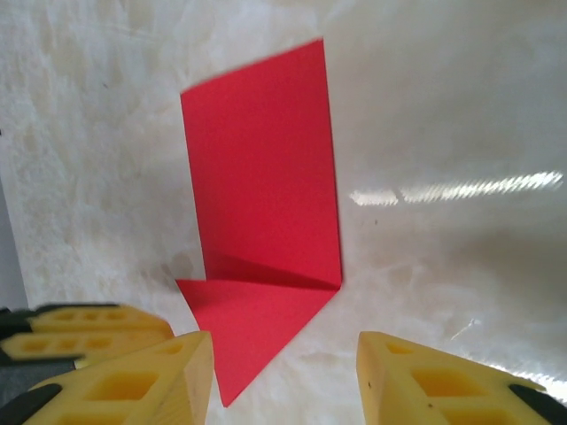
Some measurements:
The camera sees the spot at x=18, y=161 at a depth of 45.4 centimetres.
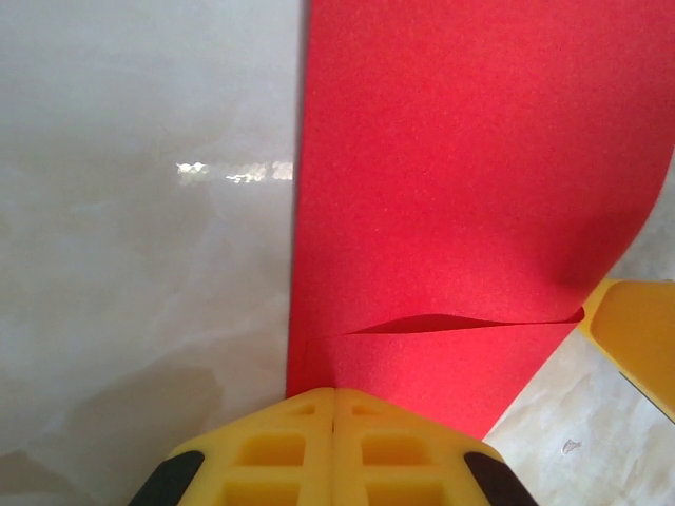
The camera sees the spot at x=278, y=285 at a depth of 8.1 centimetres.
